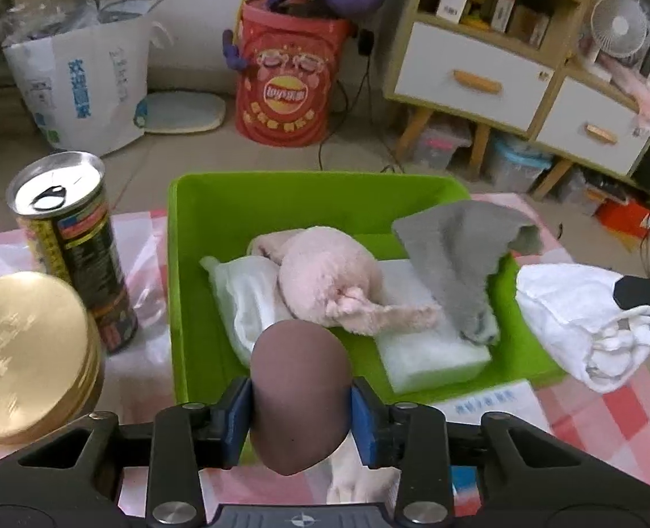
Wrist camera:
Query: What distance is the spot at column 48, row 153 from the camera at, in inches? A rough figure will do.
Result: Around 35 in.
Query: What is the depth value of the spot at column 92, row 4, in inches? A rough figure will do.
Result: Around 28 in.
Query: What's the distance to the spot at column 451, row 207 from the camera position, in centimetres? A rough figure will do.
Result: Around 31 cm.
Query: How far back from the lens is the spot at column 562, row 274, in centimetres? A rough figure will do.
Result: Around 21 cm.
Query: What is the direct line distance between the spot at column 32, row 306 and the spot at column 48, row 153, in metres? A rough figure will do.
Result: Around 0.97 m.
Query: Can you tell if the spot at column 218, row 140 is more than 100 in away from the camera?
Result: No.
